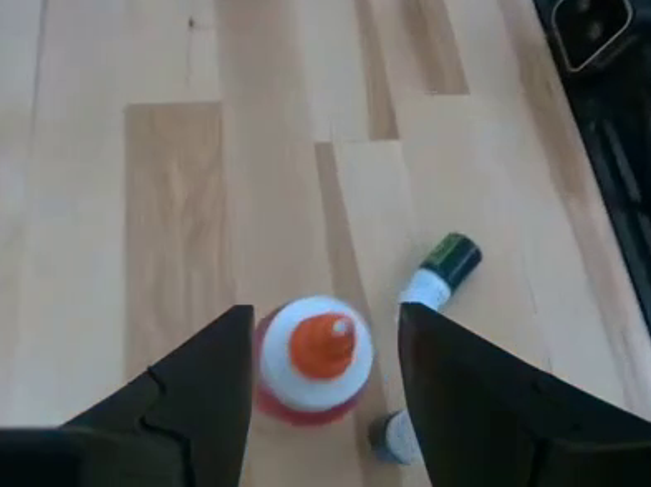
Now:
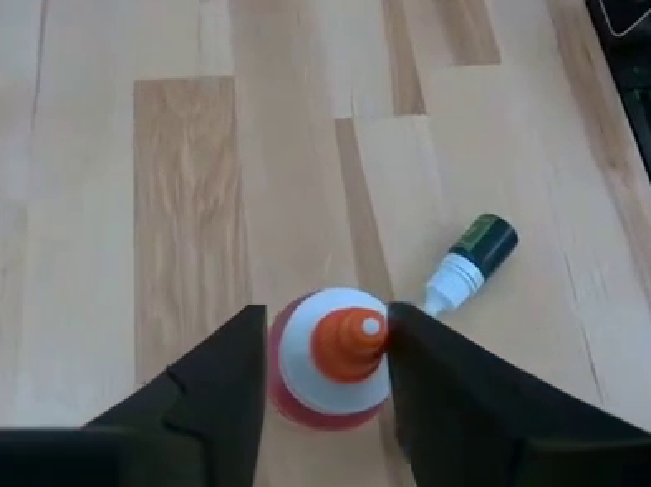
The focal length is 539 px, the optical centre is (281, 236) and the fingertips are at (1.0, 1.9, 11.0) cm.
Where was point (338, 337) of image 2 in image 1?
[313, 338]
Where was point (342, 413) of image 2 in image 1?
[316, 409]
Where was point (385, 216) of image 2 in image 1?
[360, 233]
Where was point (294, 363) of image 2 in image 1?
[273, 363]
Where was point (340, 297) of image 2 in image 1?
[317, 304]
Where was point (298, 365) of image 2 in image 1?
[278, 365]
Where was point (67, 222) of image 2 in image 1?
[61, 237]
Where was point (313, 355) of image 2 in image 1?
[292, 356]
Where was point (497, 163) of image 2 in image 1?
[464, 185]
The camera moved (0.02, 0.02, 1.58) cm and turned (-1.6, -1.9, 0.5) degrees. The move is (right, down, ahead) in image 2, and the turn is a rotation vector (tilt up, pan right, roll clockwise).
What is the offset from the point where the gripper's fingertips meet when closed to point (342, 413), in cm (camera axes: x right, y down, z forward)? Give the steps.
Same point in image 1: (316, 409)
Lens distortion: small
Corrected for the turn = (316, 409) rotated by (1.6, 1.9, -0.5) degrees = (335, 393)
Parallax in y = 393 - 413 = -20 px
Pixels from centre = 393 - 236 = 157 px
Depth = (focal length · move down - pixels from centre · move ahead) / parallax = (539 · 0.02 - 157 · 1.58) / (-20) = (10.78 - 248.06) / (-20) = -237.28 / (-20) = 11.9 cm
Right of the camera = (x - centre x) · depth / focal length = (342 - 281) · 11.9 / 539 = 1.3 cm
Down from the camera = (y - centre y) · depth / focal length = (413 - 236) · 11.9 / 539 = 3.9 cm
Offset = (right, down, depth) - fingertips = (1.3, 3.9, 11.9) - (1.0, 1.9, 11.0) = (0.3, 2.0, 0.9) cm
Is that point where the fingertips would close? no
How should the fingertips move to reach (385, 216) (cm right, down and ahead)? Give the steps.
Same point in image 1: (360, 233)
Lens distortion: small
Corrected for the turn = (360, 233) rotated by (1.6, 1.9, -0.5) degrees = (378, 217)
Parallax in x = 378 - 385 = -7 px, too small to triangulate
Estimated depth ≈ 23.0 cm
Right of the camera = (x - centre x) · depth / focal length = (385 - 281) · 23.0 / 539 = 4.4 cm
Down from the camera = (y - centre y) · depth / focal length = (216 - 236) · 23.0 / 539 = -0.9 cm
Offset = (right, down, depth) - fingertips = (4.4, -0.9, 23.0) - (1.0, 1.9, 11.0) = (3.4, -2.8, 12.0) cm
Is that point where the fingertips would close? no
